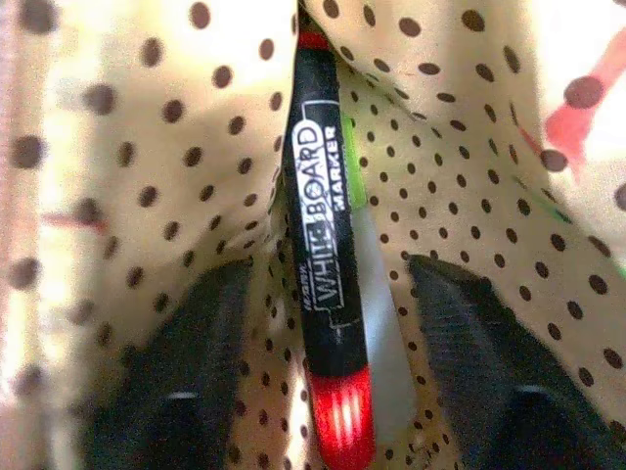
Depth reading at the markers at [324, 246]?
Approx. 0.111 meters.
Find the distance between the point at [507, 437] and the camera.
Approx. 0.065 meters.
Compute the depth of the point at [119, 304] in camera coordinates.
Approx. 0.067 meters.
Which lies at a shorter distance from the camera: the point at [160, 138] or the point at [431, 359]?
The point at [160, 138].
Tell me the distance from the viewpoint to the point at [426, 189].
Approx. 0.123 meters.
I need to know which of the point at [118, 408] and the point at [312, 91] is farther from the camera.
The point at [312, 91].
